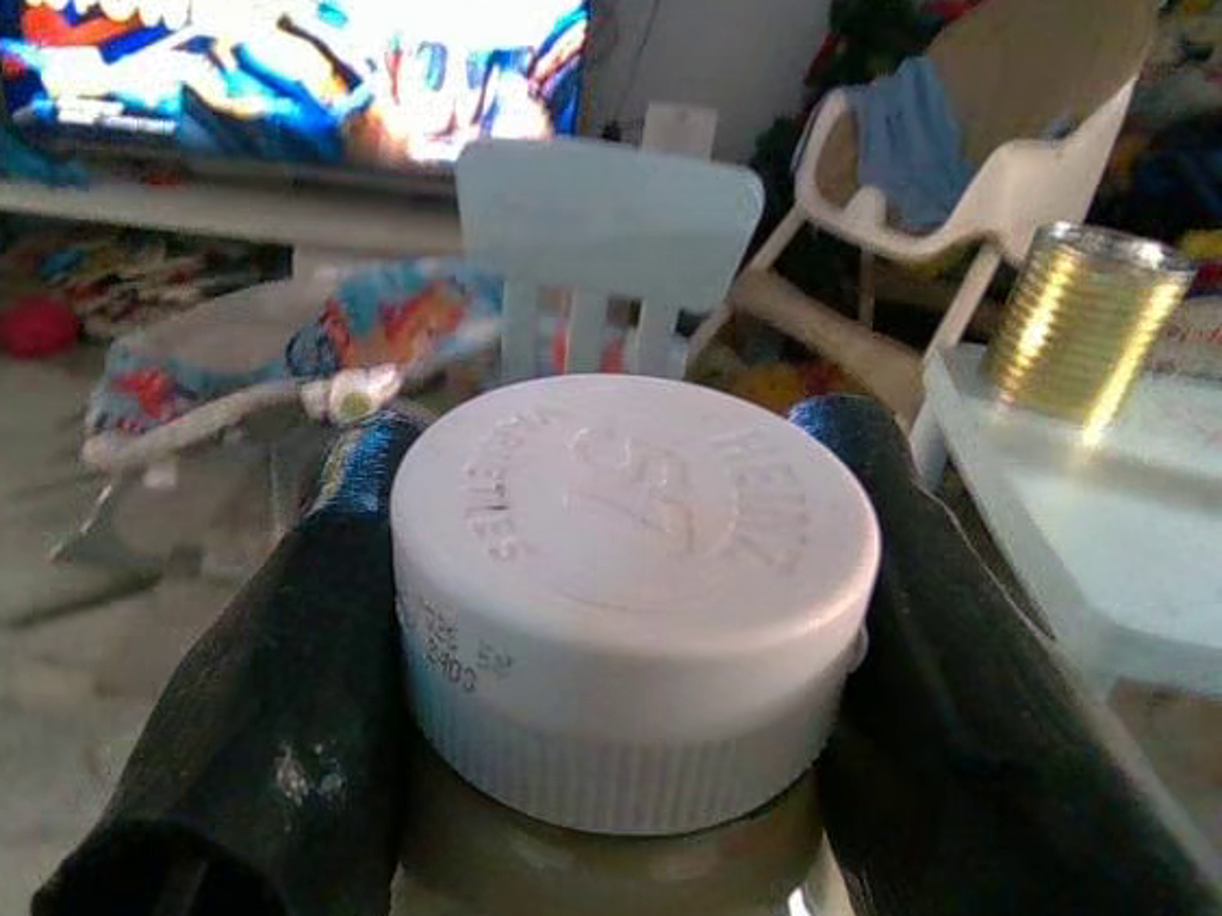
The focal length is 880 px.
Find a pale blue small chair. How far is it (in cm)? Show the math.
Position in the image: (608, 257)
Edge pixels: (473, 263), (743, 256)
Apparent span = sqrt((743 - 473)^2 + (263 - 256)^2) = 270 px
True span: about 31.0 cm
Depth = focal length * true span / apparent span = 880 * 31.0 / 270 = 101.0 cm
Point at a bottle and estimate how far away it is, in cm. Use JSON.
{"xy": [632, 580], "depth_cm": 5.9}
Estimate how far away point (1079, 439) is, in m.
0.825
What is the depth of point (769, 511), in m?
0.065
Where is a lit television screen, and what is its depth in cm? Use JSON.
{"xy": [289, 16], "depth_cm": 150.3}
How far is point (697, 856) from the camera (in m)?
0.064
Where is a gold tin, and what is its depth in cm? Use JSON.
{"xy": [1073, 317], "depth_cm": 80.8}
